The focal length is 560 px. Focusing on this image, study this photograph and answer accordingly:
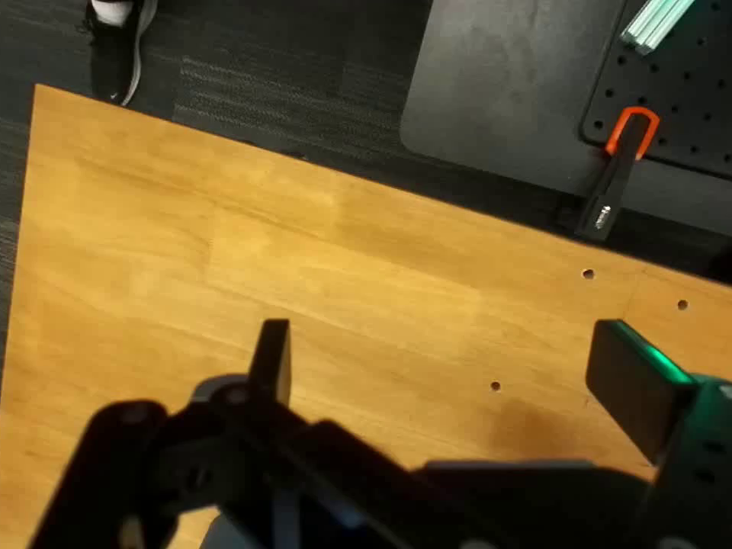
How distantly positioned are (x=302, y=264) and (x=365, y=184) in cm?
9.9

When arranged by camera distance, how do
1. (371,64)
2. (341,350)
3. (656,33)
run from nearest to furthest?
(656,33), (341,350), (371,64)

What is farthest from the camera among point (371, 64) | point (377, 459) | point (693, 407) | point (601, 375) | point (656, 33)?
point (371, 64)

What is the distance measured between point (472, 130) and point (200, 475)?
1.520 ft

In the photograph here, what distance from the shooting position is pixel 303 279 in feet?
1.787

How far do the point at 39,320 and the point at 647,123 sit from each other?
64.3 centimetres

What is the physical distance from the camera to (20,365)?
2.074ft

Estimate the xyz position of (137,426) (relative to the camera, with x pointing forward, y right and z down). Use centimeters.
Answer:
(10.0, -4.2, 2.8)

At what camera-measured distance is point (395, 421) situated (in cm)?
55.4

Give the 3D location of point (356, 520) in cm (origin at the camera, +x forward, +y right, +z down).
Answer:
(7.8, -0.1, 3.4)

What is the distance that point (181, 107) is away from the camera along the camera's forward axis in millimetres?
1416

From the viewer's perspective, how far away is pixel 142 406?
0.105m

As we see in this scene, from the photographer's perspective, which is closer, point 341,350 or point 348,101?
point 341,350

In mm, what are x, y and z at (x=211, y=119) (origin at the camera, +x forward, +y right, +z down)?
(1406, -392, -394)

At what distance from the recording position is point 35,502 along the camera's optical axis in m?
0.670

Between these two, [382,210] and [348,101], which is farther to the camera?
[348,101]

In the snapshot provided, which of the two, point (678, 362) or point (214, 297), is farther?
point (214, 297)

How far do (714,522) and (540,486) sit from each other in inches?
0.97

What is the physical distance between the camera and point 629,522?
8.4 cm

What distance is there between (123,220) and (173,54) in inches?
38.96

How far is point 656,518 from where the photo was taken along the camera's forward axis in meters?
0.075

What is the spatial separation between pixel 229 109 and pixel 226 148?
931 millimetres

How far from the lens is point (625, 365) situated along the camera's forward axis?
14.4 centimetres
